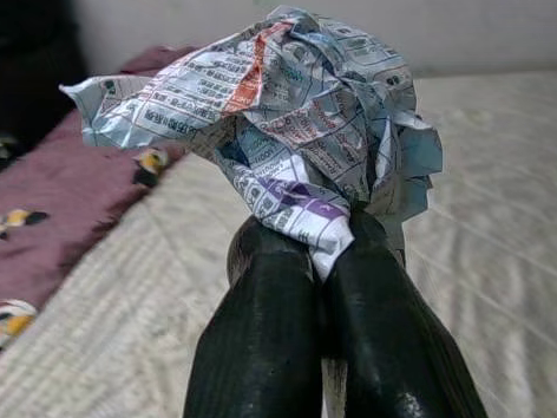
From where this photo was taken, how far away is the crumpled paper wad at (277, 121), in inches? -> About 3.8 in from the camera.
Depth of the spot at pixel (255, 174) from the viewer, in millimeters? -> Estimated at 95 mm.
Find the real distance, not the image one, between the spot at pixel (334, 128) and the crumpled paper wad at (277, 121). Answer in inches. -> 0.5 in
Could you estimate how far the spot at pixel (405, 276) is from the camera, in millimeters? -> Roughly 71 mm from the viewpoint.
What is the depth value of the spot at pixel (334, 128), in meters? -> 0.100 m.
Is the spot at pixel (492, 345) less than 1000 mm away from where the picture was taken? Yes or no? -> Yes.
